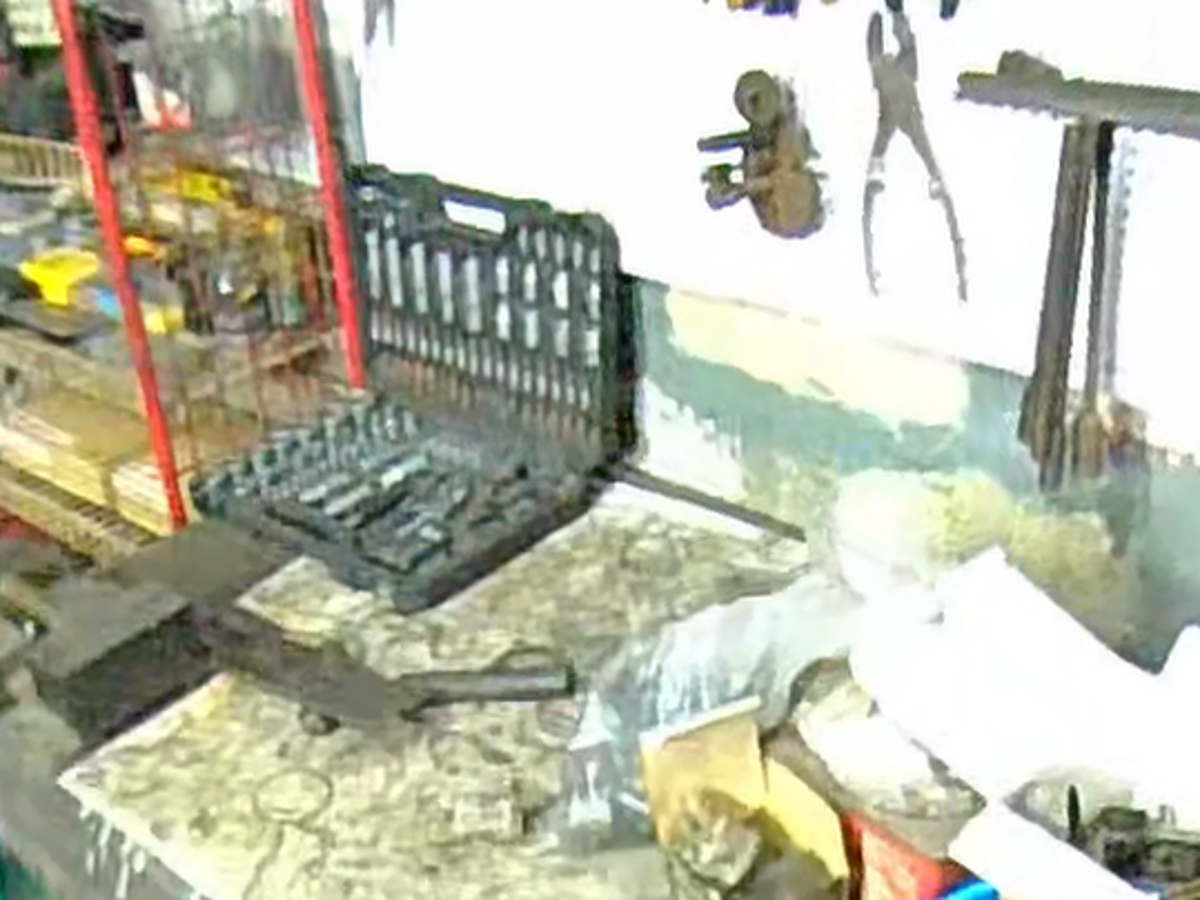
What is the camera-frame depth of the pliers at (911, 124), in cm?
129.2
